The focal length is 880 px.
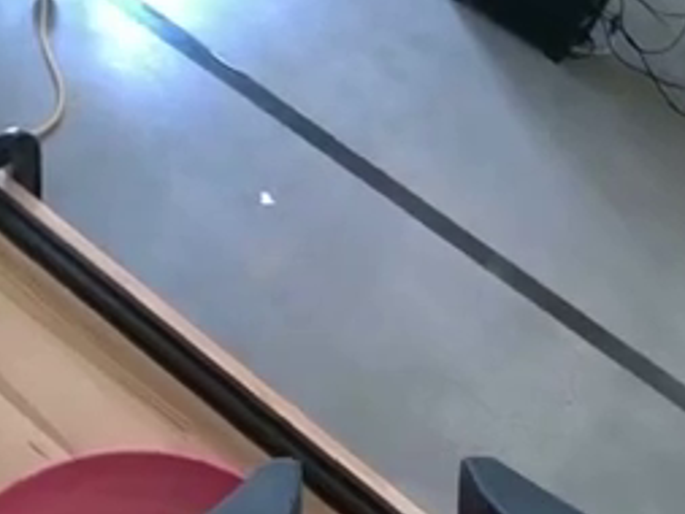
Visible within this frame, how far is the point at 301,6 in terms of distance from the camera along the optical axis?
2.72 metres

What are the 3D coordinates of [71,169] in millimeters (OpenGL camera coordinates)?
(-609, 195, -1972)

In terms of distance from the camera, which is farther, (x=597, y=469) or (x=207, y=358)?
(x=597, y=469)

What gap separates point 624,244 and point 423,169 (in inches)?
22.03

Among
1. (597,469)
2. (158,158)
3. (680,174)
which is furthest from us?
(680,174)

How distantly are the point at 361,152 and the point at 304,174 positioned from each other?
19.8 centimetres

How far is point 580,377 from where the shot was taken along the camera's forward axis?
194.9 centimetres

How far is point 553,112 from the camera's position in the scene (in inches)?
105.59

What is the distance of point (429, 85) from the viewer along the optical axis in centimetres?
261.2

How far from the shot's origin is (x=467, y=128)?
98.73 inches

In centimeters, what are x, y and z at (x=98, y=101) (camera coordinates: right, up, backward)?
(-59.8, 37.7, -216.5)

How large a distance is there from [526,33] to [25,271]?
2.57 m

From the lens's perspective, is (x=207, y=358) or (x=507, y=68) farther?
(x=507, y=68)

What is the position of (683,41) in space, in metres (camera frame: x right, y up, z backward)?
(1.184, 0.743, -3.183)

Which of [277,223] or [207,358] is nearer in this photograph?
[207,358]

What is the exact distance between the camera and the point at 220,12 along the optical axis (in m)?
2.59

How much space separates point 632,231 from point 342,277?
0.88m

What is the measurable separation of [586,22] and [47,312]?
2.58 metres

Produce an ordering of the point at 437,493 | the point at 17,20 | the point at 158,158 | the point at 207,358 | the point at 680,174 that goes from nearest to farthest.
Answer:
the point at 207,358, the point at 437,493, the point at 158,158, the point at 17,20, the point at 680,174

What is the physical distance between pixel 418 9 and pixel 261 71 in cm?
71.2

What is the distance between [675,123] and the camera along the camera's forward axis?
282.2 cm

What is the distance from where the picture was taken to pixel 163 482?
537 mm

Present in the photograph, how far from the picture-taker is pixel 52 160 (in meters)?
1.98
